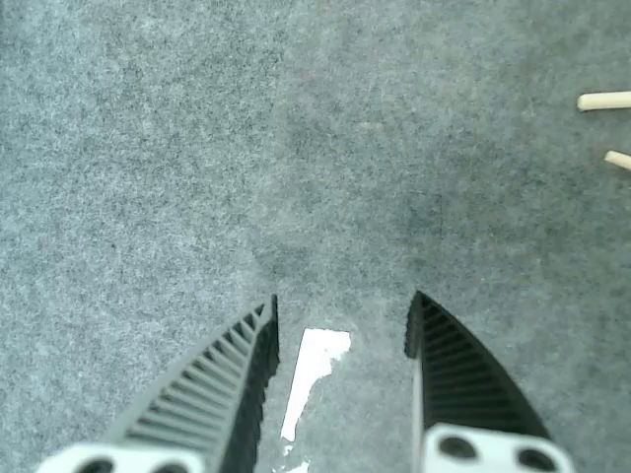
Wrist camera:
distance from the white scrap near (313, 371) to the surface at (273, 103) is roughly 118 millimeters
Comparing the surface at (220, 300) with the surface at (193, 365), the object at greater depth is the surface at (220, 300).
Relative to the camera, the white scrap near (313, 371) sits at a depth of 195 millimeters.
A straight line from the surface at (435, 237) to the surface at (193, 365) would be 117 millimeters long.
